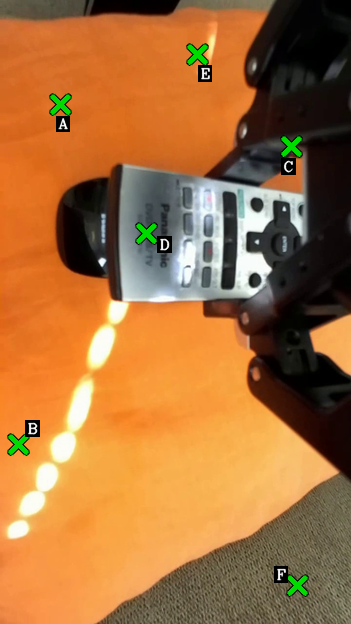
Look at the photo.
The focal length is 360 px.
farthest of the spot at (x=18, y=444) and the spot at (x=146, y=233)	The spot at (x=18, y=444).
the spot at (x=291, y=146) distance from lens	107 mm.
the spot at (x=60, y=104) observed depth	185 mm.
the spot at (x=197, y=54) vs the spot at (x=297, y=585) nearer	The spot at (x=197, y=54).
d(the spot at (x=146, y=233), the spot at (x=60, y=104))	107 mm.
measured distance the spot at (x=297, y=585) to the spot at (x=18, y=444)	277 mm.
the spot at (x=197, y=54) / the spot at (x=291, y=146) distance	156 mm.
